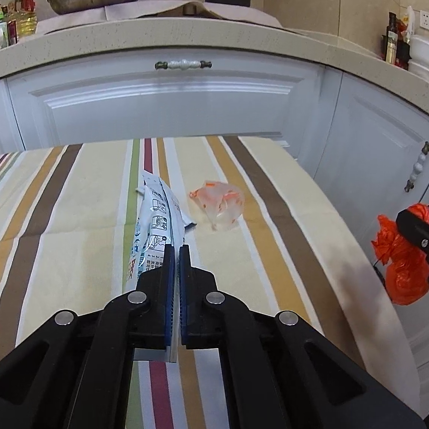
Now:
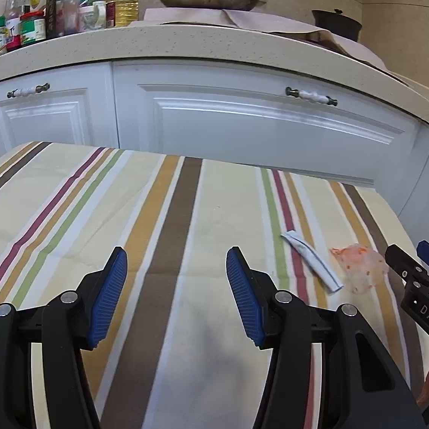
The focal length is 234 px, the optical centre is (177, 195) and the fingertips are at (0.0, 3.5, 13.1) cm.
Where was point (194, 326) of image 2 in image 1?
[51, 271]
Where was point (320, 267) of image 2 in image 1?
[164, 209]
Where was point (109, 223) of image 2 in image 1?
[2, 208]
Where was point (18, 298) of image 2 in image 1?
out of view
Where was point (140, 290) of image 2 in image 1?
[15, 250]
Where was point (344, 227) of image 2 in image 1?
[213, 173]
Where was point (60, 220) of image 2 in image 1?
out of view
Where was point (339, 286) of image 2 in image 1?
[187, 223]
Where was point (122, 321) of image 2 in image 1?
[2, 275]
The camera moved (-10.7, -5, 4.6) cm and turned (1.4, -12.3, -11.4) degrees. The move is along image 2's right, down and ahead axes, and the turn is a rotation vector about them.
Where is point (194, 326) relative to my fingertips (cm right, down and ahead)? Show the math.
Same point in image 1: (51, 271)
Lens distortion: too large to triangulate
Estimated depth ≈ 16.8 cm
Right of the camera ≈ 1.3 cm
Down from the camera ≈ 10.7 cm
From the fingertips = (right, down, depth) - fingertips = (1.3, 10.7, 16.8) - (0.0, 3.5, 13.1) = (1.3, 7.2, 3.7) cm
Would closing now pinch that exact spot? no
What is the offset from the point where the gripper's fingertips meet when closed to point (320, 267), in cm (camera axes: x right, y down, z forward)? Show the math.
Same point in image 1: (164, 209)
Lens distortion: too large to triangulate
Estimated depth ≈ 19.8 cm
Right of the camera ≈ 14.6 cm
Down from the camera ≈ 7.4 cm
From the fingertips = (right, down, depth) - fingertips = (14.6, 7.4, 19.8) - (0.0, 3.5, 13.1) = (14.6, 3.9, 6.7) cm
Would closing now pinch that exact spot? no
